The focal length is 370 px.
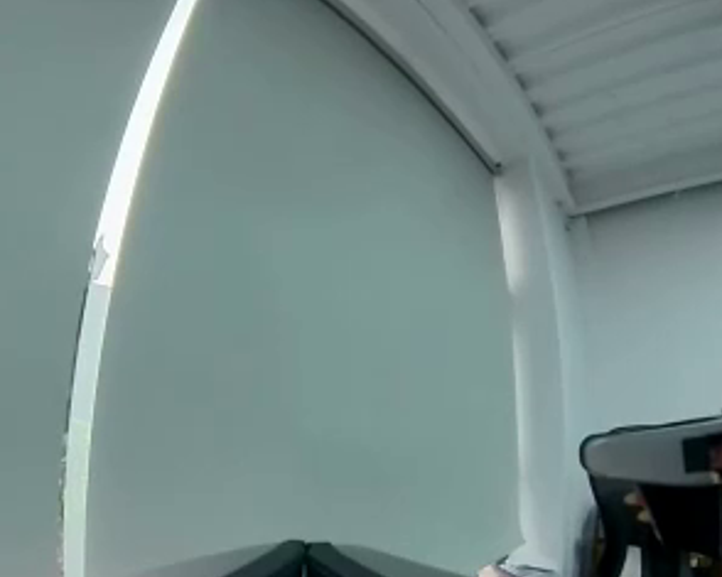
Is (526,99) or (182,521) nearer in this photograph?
(182,521)

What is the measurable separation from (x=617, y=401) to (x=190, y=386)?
8.308ft

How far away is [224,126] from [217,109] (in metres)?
0.043

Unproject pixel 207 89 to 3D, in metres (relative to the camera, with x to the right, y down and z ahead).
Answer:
(-0.303, -0.432, 0.716)

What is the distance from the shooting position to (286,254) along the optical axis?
77.0 cm

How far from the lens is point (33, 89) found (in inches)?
16.87

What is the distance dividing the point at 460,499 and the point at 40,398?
1200mm

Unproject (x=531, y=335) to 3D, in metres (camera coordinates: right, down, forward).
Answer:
(0.815, 0.199, 1.724)

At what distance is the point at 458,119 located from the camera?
1.715 meters

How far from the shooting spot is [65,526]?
32.0 centimetres

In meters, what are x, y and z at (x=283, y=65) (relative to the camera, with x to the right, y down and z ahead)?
(-0.184, -0.603, 0.935)

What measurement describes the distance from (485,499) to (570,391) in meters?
0.757

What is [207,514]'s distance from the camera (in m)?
0.488

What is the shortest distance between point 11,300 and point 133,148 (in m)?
0.327

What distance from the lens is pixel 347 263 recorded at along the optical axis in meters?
0.916

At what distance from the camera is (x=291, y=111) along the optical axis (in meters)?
0.904

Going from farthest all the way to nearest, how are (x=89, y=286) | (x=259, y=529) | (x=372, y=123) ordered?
(x=372, y=123) → (x=259, y=529) → (x=89, y=286)

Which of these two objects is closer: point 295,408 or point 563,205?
point 295,408

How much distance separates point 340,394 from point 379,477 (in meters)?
0.245

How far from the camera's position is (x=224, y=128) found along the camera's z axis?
0.728m

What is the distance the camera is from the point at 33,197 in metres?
0.405

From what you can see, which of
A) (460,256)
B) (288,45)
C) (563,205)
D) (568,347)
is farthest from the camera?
(563,205)

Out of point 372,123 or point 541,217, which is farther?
point 541,217
